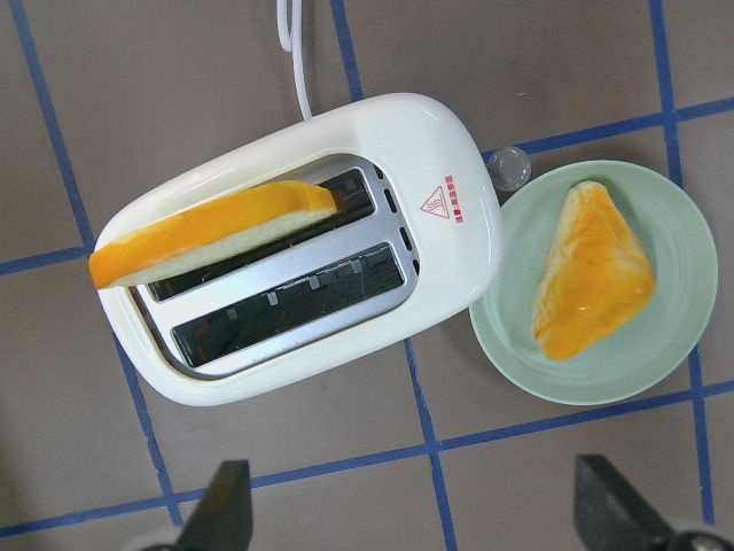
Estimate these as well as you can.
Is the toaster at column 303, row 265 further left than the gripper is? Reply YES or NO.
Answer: YES
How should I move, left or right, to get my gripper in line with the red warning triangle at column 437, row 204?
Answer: right
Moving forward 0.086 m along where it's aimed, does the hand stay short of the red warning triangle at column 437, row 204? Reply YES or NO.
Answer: YES
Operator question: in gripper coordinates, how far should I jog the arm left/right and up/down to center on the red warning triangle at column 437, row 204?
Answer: right 2.3 cm / up 8.1 cm
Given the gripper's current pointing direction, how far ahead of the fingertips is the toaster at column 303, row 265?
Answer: 13.2 cm
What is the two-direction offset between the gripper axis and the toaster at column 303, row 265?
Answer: left 4.8 cm / up 4.9 cm
